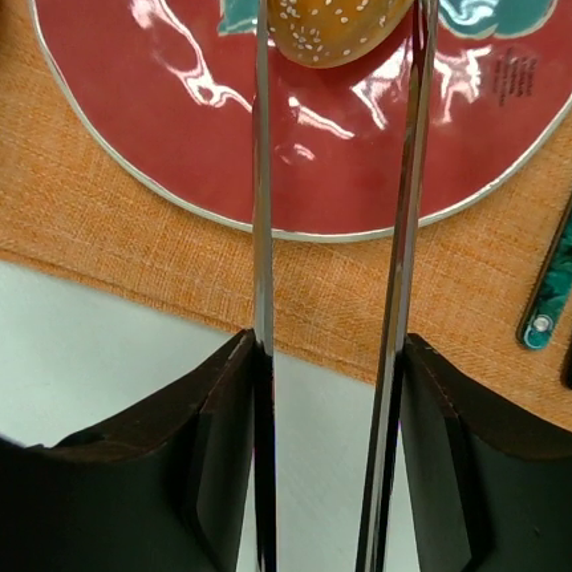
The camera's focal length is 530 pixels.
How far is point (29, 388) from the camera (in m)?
0.238
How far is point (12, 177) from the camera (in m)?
0.216
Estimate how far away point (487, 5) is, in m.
0.186
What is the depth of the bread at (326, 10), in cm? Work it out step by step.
True span ≈ 4.3 cm
Edge pixels: (268, 10), (406, 10)
Span in pixels = 406 - 268 = 138 px
Depth = focal length × true span / span in pixels = 530 × 4.3 / 138 = 16.5 cm
